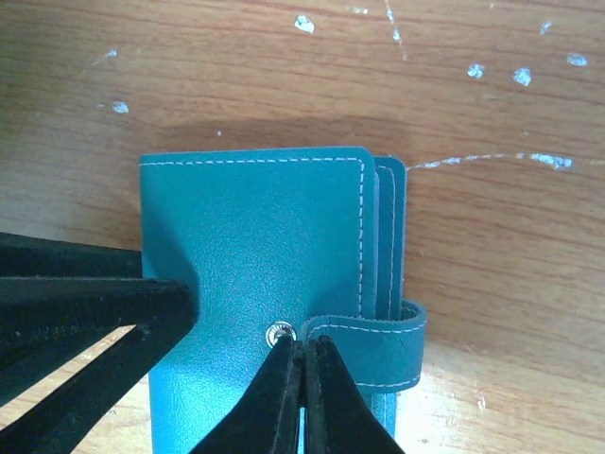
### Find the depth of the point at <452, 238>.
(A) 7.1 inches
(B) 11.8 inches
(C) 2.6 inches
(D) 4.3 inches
D

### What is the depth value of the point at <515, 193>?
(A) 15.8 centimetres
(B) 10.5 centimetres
B

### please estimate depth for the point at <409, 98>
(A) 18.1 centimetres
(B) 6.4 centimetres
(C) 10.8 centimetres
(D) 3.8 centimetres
C

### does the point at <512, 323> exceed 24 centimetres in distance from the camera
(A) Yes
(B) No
B

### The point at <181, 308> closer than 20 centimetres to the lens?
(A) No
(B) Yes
B

